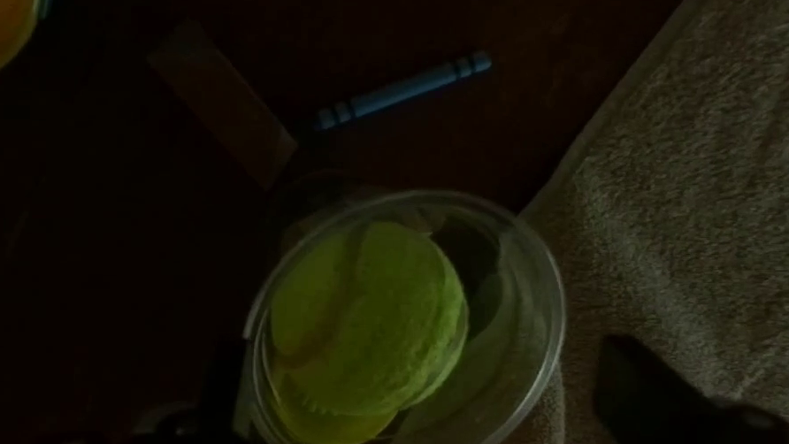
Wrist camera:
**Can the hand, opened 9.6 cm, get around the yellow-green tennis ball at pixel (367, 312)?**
yes

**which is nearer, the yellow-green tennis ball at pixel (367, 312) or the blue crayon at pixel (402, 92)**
the yellow-green tennis ball

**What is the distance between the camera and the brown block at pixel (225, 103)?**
23.4 cm

